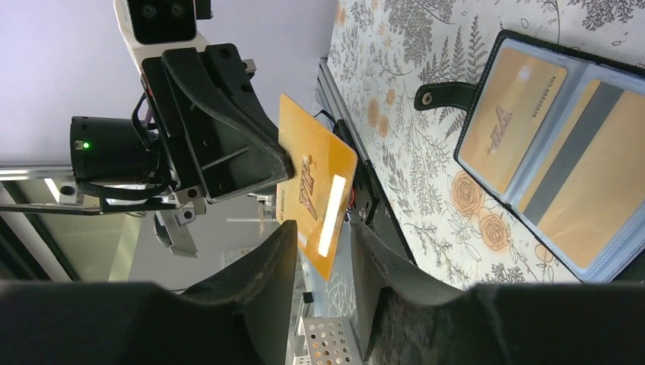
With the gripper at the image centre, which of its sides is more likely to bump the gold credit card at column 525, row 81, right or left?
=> Right
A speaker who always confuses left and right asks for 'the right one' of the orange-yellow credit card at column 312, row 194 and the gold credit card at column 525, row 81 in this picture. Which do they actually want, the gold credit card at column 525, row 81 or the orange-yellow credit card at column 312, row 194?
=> The orange-yellow credit card
